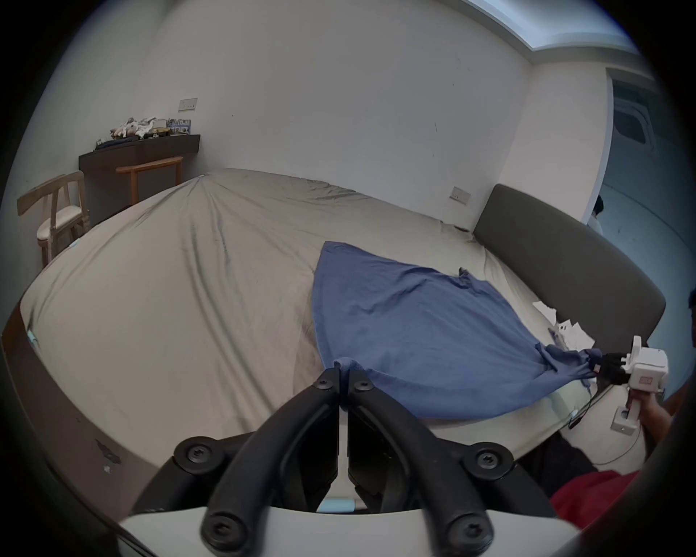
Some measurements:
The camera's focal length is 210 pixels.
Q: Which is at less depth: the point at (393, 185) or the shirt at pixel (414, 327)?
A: the shirt at pixel (414, 327)
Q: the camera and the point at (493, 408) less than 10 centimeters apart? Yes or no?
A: no
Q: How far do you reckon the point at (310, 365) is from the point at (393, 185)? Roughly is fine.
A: 137 centimeters
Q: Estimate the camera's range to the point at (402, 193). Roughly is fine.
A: 137 centimeters
